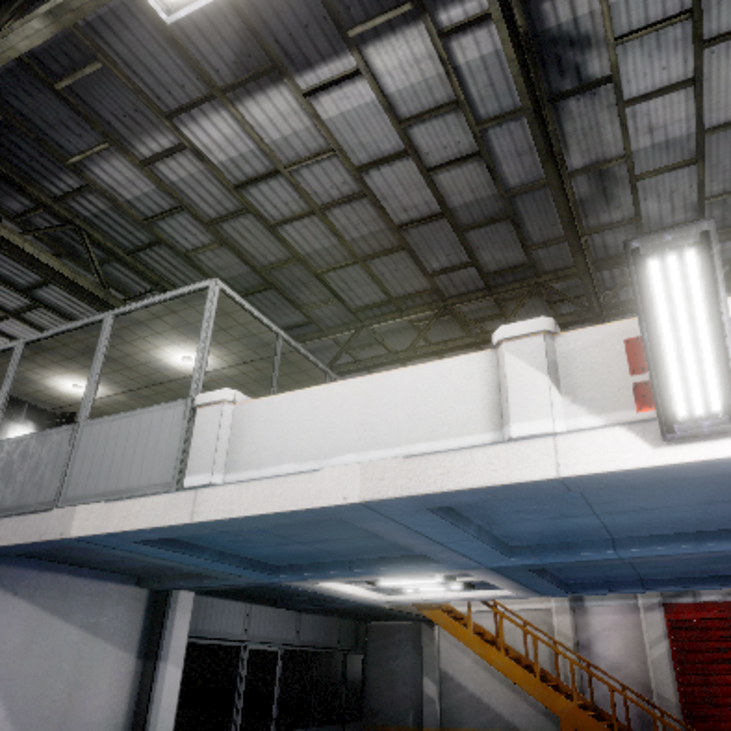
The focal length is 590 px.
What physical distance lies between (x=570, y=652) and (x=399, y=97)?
13196mm

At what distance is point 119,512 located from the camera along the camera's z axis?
7194mm

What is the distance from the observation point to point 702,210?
30.6ft

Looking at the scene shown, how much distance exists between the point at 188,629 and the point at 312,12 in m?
10.5

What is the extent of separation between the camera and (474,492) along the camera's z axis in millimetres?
5282

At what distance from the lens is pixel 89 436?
8156 mm

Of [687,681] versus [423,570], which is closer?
[423,570]

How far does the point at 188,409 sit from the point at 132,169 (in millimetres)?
4209

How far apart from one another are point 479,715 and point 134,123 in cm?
1547

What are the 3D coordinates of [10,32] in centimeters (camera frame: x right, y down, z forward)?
(-358, -337, 646)

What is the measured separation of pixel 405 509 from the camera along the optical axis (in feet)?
19.2

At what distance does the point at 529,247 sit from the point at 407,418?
226 inches

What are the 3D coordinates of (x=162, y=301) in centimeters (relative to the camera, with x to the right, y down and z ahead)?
(-287, -89, 877)

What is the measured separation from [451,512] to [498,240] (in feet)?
18.6

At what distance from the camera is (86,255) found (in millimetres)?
10550

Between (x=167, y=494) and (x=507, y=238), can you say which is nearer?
(x=167, y=494)

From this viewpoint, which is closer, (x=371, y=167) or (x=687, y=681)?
(x=371, y=167)

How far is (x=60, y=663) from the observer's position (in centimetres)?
973

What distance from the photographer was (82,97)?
328 inches

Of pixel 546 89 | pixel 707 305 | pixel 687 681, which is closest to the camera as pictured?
pixel 707 305

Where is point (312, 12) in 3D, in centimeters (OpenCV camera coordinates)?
(-58, -406, 708)

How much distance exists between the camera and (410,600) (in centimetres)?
1268

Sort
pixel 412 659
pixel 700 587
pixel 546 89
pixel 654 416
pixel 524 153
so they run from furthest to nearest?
pixel 412 659 → pixel 700 587 → pixel 524 153 → pixel 546 89 → pixel 654 416
